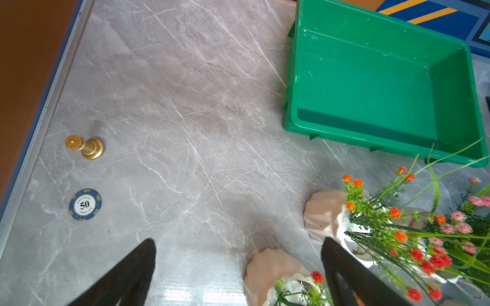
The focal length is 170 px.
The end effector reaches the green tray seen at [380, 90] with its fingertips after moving 30 centimeters right, 3 centimeters up and 32 centimeters forward.
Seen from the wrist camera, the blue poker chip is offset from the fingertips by 22 centimeters left.
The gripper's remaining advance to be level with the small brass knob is 16 centimeters.
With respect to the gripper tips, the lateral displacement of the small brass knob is 21 centimeters left.
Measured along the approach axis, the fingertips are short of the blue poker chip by 12 centimeters.
